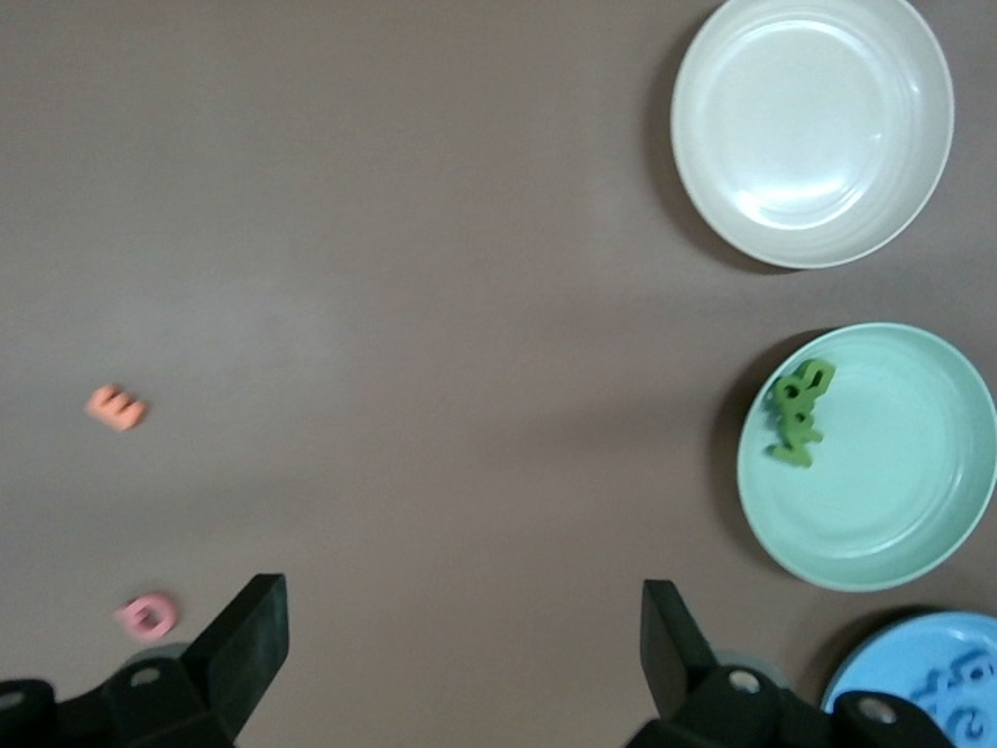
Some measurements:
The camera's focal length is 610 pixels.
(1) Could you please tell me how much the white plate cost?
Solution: Sorry, the photo can't show its price.
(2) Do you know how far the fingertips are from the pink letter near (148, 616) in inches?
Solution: 15.5 inches
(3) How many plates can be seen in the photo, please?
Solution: There are three plates in view, including one that is only partly visible.
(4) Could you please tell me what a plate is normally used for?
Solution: A plate is normally used for holding or serving food.
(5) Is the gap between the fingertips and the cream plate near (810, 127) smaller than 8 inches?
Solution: nope
